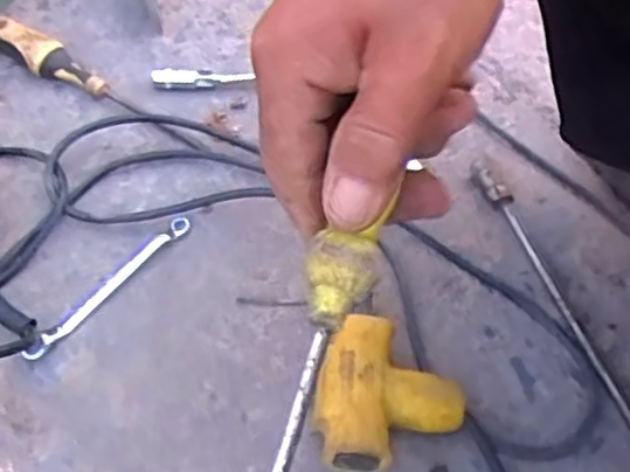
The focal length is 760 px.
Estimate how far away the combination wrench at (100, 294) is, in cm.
50.7
